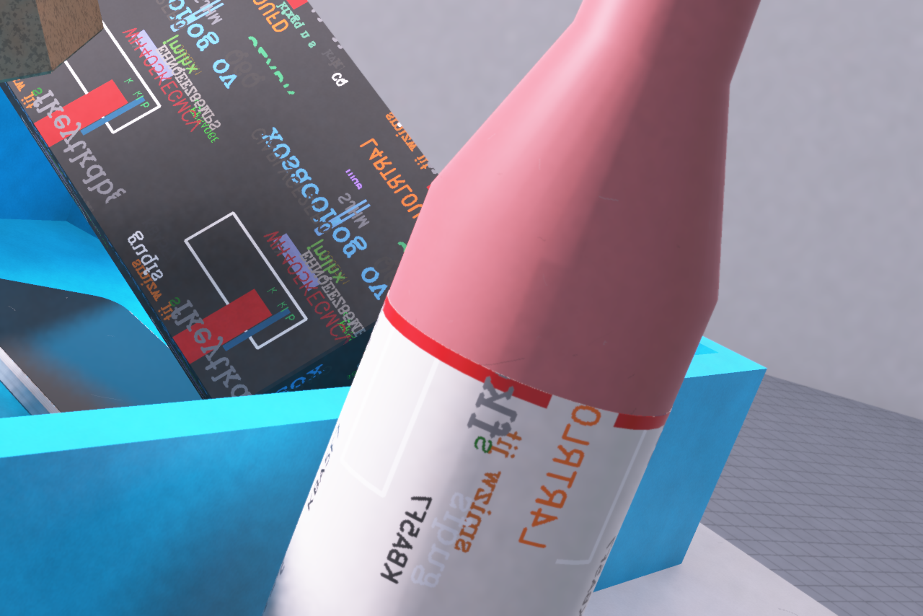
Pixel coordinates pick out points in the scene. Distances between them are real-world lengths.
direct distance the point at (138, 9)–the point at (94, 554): 27.5 centimeters
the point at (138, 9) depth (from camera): 62.5 centimeters
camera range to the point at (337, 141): 59.9 centimeters
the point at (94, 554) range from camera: 39.0 centimeters
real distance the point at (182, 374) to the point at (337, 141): 10.3 centimeters
